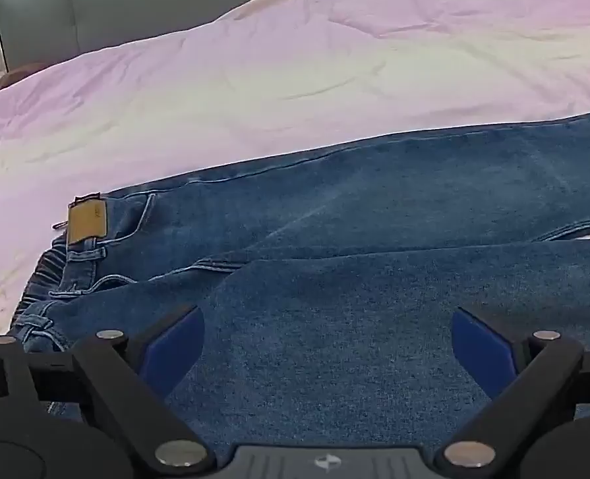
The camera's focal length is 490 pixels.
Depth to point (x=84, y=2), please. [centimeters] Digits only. 116.5
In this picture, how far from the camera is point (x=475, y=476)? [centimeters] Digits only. 5.7
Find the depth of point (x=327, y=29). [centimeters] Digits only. 89.8
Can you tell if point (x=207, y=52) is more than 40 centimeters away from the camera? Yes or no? Yes
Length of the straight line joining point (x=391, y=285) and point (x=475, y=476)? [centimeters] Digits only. 31.8
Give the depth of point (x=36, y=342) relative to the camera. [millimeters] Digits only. 378
